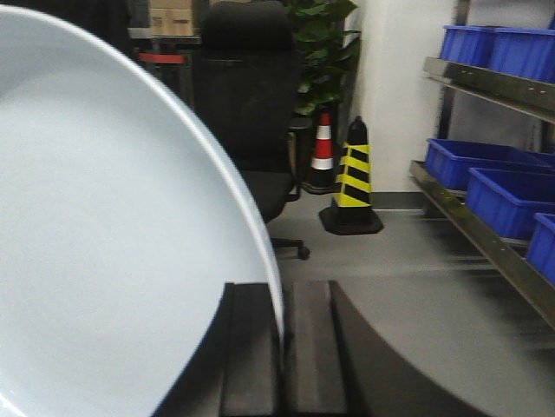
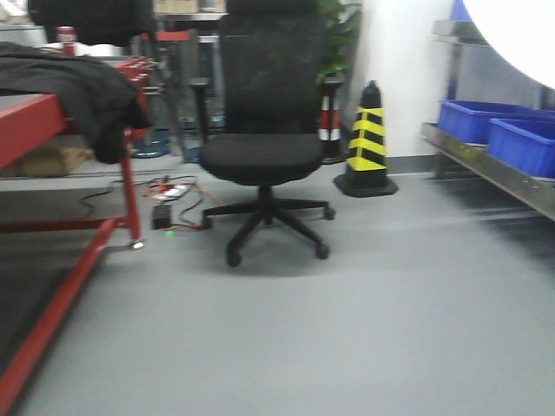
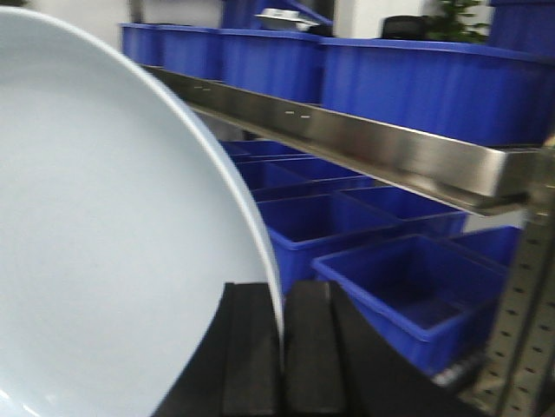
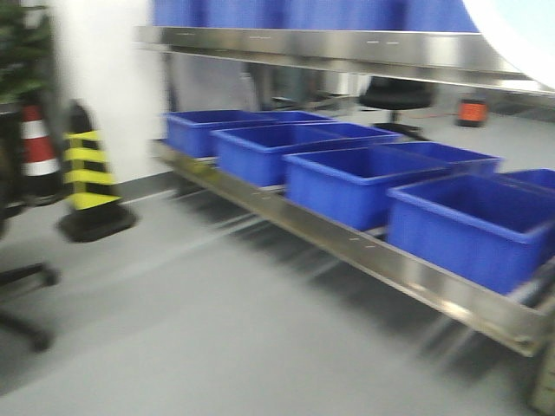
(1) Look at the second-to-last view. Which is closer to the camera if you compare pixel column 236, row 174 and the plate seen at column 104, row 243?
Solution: Pixel column 236, row 174 is closest.
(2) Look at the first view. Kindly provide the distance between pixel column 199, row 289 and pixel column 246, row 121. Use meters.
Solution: I get 1.77 m.
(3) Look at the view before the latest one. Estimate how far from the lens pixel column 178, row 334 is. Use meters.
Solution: Its depth is about 0.15 m.
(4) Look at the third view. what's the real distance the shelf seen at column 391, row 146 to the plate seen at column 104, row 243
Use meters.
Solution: Roughly 0.66 m.
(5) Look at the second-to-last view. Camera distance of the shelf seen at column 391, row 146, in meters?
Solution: It's roughly 0.75 m from the lens.
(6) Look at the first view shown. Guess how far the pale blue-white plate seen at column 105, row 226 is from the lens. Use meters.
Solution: Close to 0.15 m.
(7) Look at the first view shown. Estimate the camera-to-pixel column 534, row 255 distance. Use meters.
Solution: Estimated at 1.41 m.
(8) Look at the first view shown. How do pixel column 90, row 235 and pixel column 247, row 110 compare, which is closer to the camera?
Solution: The closer one is pixel column 90, row 235.
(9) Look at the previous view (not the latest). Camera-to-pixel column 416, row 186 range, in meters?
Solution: Maybe 0.73 m.
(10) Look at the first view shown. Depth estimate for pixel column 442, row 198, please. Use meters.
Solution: Close to 1.97 m.
